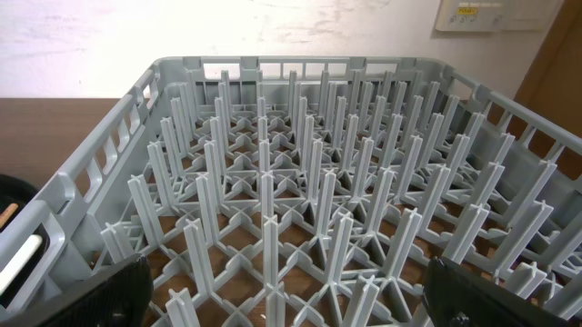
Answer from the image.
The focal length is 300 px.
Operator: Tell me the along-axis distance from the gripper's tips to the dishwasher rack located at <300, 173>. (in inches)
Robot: I'd say 10.4 inches.
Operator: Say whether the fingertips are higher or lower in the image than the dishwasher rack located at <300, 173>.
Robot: The fingertips are lower in the image.
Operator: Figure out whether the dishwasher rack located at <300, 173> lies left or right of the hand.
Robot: Confirmed: right.
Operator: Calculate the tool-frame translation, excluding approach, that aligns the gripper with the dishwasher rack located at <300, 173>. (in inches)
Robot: It's 0.5 inches right and 3.8 inches down in the gripper's frame.
